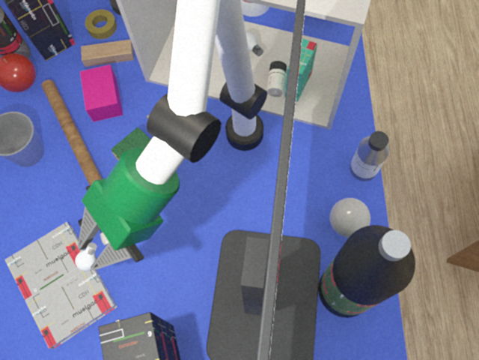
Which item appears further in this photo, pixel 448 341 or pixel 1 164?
pixel 448 341

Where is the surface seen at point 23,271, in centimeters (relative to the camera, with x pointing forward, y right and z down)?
(80.7, -36.0, 15.3)

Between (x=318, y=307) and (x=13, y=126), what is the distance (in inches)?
24.71

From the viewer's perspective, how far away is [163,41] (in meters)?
0.973

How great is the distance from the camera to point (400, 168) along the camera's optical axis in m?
1.807

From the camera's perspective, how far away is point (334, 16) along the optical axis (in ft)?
2.106

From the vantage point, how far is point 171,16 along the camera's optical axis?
978 mm

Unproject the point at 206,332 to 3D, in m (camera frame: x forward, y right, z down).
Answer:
(0.783, -0.054, 0.247)

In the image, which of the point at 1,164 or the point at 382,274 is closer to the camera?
the point at 382,274

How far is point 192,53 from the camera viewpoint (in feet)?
1.528

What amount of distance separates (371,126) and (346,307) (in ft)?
1.222

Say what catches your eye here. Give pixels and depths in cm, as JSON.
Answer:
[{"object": "block", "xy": [107, 53], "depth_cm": 96.2}]

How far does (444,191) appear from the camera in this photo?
69.64 inches

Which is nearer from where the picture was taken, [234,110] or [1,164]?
[234,110]

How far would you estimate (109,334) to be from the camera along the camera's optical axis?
60.0 cm

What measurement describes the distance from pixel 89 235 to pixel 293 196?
0.382 metres

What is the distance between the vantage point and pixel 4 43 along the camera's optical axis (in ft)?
3.008

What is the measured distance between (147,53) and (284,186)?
1.993 ft
